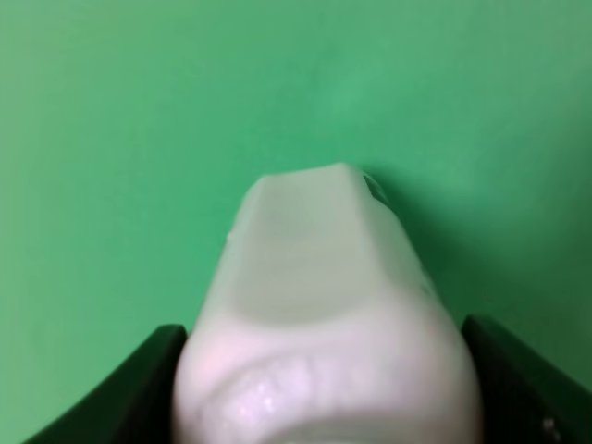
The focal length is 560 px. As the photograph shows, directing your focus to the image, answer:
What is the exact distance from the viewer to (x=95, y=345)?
0.27 meters

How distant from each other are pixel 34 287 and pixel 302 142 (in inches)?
5.51

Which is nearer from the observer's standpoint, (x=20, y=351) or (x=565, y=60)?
(x=565, y=60)

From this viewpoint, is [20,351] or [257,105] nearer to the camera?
[257,105]

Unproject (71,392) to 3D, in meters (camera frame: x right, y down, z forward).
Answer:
(-0.108, 0.084, 0.275)

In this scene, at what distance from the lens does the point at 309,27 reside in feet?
0.69

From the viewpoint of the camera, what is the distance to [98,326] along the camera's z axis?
10.30 inches

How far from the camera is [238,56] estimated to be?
8.48 inches

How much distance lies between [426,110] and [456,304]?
0.08 m

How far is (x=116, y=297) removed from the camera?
0.840 ft

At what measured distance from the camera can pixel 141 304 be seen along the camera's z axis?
25.6cm

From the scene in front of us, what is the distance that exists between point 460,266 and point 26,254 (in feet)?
0.62

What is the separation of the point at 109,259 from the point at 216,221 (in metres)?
0.05

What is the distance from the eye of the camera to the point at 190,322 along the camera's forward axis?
0.26 meters

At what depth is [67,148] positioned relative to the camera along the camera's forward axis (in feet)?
0.77

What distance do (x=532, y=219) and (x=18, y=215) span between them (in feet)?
0.71

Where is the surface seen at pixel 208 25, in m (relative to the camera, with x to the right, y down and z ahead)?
(-0.032, -0.073, 0.212)

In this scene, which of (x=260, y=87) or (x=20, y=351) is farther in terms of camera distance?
(x=20, y=351)

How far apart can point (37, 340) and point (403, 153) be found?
7.45 inches

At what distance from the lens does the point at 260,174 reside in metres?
0.23

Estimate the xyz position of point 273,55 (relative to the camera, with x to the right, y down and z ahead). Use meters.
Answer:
(-0.008, -0.062, 0.214)
